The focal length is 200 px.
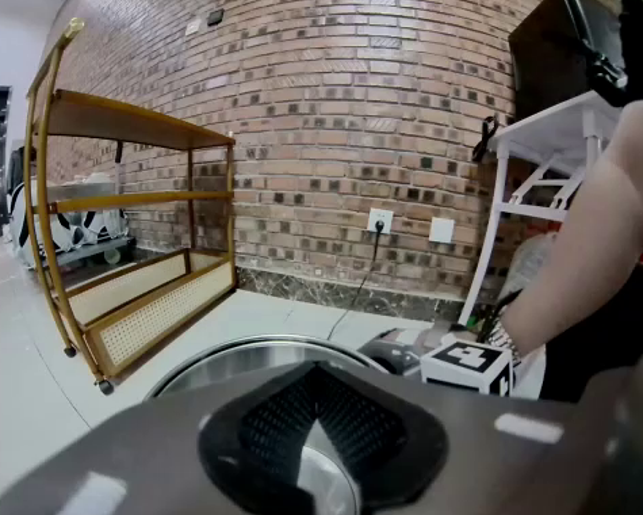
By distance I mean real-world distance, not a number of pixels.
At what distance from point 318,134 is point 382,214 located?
1.288 ft

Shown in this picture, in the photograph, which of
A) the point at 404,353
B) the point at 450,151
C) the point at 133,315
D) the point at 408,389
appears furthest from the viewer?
the point at 450,151

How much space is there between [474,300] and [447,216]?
329 millimetres

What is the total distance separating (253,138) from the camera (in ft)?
2.52

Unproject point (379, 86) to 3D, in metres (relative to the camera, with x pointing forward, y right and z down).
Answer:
(0.631, 0.225, -0.644)

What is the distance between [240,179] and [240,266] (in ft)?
1.31

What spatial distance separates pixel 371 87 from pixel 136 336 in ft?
3.66

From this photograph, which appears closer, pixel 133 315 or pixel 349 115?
pixel 133 315

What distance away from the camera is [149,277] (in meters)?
0.69

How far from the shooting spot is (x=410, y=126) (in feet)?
2.16

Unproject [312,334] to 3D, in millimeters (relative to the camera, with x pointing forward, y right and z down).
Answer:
(693, -32, 271)

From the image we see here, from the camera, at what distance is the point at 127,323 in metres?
0.38

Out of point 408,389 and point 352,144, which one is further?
point 352,144

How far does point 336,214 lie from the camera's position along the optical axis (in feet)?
2.61

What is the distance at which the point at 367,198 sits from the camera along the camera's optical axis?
0.76m

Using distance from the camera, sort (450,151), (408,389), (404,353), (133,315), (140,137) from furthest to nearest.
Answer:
(450,151)
(140,137)
(133,315)
(404,353)
(408,389)

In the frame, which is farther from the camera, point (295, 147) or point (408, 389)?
point (295, 147)

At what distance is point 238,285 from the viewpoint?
949mm

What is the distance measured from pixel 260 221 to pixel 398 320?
28.76 inches

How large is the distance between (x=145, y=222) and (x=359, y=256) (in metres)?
1.26

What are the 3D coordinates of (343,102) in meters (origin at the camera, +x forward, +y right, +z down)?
(0.674, 0.088, -0.590)

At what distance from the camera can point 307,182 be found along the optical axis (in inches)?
30.73

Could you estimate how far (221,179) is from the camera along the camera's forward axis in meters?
0.84
